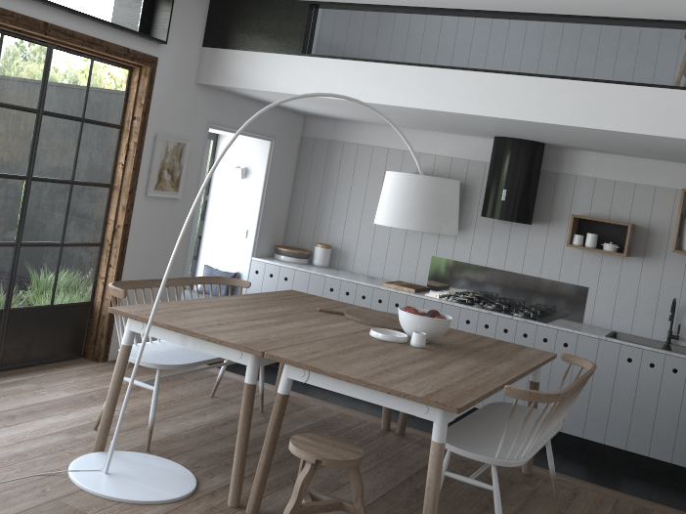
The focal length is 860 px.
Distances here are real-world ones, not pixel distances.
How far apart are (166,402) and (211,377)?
2.73ft

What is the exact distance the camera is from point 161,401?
5.58 m

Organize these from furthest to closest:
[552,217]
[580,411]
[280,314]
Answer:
[552,217]
[580,411]
[280,314]

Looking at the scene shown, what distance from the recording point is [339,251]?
819 cm

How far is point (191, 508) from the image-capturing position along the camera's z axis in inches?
159

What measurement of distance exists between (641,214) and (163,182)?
12.5ft

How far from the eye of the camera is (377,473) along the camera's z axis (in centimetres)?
501

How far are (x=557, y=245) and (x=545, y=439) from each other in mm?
3053

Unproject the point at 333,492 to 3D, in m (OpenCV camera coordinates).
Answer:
(-0.05, 1.20, 4.58)

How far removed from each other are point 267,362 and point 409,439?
1889 mm

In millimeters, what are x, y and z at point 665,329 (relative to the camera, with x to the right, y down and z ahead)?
(2510, 552, 7059)

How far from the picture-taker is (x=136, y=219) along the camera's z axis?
20.6 ft

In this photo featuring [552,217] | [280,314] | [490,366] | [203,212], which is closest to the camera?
[490,366]

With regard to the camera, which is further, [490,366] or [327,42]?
[327,42]

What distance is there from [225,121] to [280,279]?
158 centimetres

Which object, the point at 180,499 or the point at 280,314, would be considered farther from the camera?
the point at 280,314

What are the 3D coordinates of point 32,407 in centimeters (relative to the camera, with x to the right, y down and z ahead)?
(-179, 87, 497)

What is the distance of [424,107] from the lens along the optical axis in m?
5.83

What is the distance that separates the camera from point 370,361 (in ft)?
14.0

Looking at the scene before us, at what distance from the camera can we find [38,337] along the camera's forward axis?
580 centimetres

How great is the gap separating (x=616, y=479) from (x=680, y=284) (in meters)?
1.66

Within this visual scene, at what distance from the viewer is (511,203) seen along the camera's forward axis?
7116 mm

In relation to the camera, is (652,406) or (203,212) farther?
(203,212)
